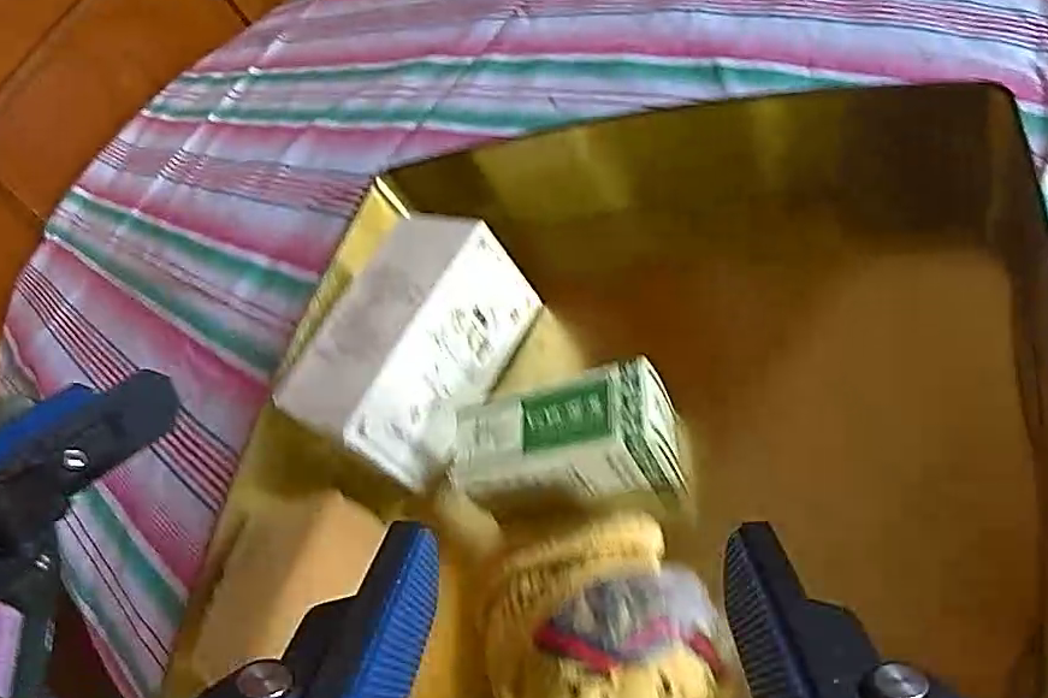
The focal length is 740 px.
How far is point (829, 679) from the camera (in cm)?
7.8
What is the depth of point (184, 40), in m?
0.816
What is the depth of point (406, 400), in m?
0.266
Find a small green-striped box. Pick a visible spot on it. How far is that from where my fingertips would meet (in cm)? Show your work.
Where the fingertips would meet: pixel (582, 545), depth ≈ 12.9 cm
Small green-striped box: pixel (576, 435), depth ≈ 23.3 cm
Forward = object depth - fingertip depth = 23.3 - 12.9 = 10.4 cm
Right of the fingertips ≈ -0.1 cm
Down from the fingertips ≈ -0.7 cm
Straight-line distance = √(forward² + right² + down²) = √(10.4² + (-0.1)² + (-0.7)²) = 10.4 cm
